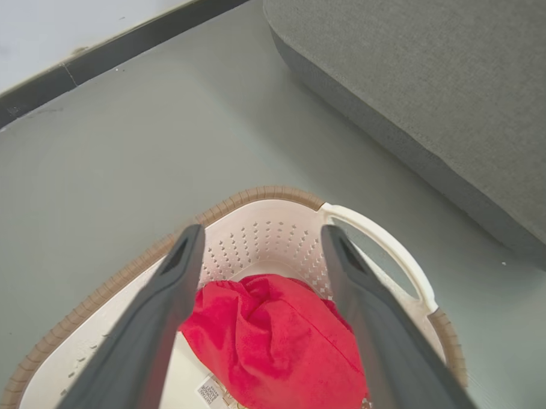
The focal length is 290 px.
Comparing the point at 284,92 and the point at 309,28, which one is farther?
the point at 284,92

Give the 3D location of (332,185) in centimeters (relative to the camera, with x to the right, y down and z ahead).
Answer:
(10.0, -3.1, 49.4)

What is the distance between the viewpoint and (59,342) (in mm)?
240

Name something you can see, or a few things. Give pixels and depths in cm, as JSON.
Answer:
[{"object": "paper label", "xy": [210, 392], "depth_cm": 34.8}, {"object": "dark baseboard", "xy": [5, 104], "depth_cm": 48.2}]

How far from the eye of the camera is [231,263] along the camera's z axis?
366 mm

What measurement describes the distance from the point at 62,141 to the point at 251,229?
42.0 cm

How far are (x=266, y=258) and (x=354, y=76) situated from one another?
24.7cm

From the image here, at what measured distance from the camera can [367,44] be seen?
1.035 feet

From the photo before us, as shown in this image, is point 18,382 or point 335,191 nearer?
point 18,382

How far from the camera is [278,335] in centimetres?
26.4

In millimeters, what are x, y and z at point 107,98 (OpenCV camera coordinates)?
(-314, -203, 554)

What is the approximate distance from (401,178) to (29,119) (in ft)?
2.224

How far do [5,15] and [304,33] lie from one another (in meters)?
0.435

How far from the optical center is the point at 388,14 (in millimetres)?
282

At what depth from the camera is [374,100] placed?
35.4 cm

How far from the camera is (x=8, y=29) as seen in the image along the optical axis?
0.418 metres

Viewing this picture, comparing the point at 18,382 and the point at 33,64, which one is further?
the point at 33,64

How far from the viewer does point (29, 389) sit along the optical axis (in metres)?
0.216
